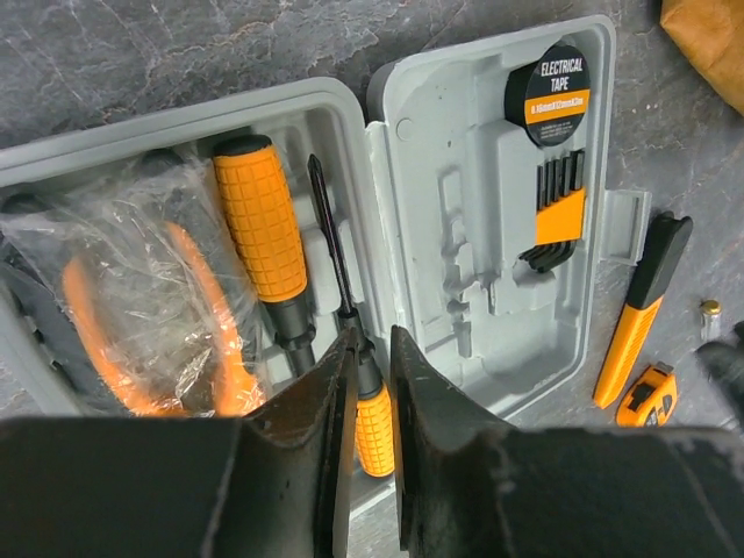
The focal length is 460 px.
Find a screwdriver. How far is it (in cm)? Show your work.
Pixel: (254, 188)
Edges: (244, 262), (301, 248)
Span in pixels = √((301 - 244)² + (262 - 248)²) = 59 px
Actual span ≈ 1.9 cm
Distance = focal length × actual span / span in pixels = 460 × 1.9 / 59 = 14.8 cm
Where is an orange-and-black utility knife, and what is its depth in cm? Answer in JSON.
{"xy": [667, 235], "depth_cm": 30.3}
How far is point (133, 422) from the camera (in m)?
0.034
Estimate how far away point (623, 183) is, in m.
0.280
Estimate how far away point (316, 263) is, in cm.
16.9
